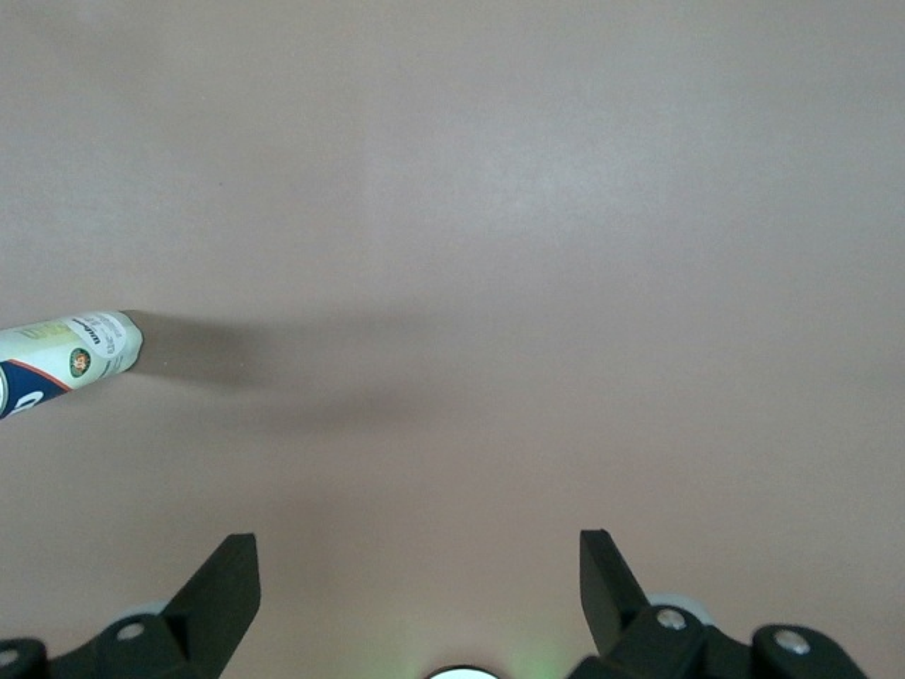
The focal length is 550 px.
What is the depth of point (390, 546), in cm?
67.9
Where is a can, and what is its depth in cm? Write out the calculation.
Pixel: (51, 360)
Edge pixels: (52, 319), (75, 388)
Size in pixels = √((75 − 52)² + (388 − 319)²) = 73 px
True size ≈ 6.9 cm
Distance from the camera = focal length × true size / size in pixels = 550 × 6.9 / 73 = 52.0 cm
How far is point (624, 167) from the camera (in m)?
0.59
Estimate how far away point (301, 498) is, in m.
0.67
